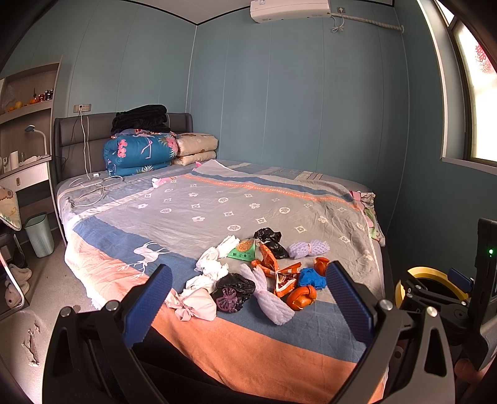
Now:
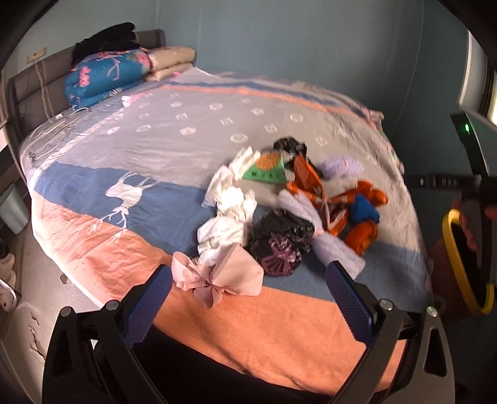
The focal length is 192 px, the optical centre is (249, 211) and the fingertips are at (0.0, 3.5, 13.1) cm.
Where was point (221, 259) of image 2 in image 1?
[191, 293]
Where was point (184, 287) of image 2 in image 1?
[168, 305]
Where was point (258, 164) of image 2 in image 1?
[238, 248]
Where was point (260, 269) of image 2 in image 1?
[213, 304]
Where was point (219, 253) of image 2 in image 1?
[193, 291]
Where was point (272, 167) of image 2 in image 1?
[246, 250]
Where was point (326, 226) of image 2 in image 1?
[275, 288]
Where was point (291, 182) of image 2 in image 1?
[257, 260]
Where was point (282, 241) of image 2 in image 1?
[230, 290]
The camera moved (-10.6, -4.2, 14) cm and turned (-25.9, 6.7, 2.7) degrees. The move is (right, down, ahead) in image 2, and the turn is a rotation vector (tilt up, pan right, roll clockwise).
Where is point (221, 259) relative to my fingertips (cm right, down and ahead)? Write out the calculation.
Match in image 1: (191, 293)
Lens distortion: too large to triangulate
Depth by eye ~ 18.7 cm
Right of the camera = (x - centre x) * depth / focal length = (221 - 249) * 18.7 / 192 = -2.7 cm
Down from the camera = (y - centre y) * depth / focal length = (259 - 211) * 18.7 / 192 = 4.7 cm
Offset = (right, down, depth) - fingertips = (-2.7, 4.7, 18.7) - (0.0, 3.5, 13.1) = (-2.7, 1.2, 5.6) cm
Would closing now pinch that exact spot? no
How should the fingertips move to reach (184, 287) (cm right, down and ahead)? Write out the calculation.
Match in image 1: (168, 305)
Lens distortion: too large to triangulate
Depth by eye ~ 17.9 cm
Right of the camera ~ -6.7 cm
Down from the camera ~ 7.8 cm
Offset = (right, down, depth) - fingertips = (-6.7, 7.8, 17.9) - (0.0, 3.5, 13.1) = (-6.7, 4.3, 4.8) cm
Would closing now pinch that exact spot? no
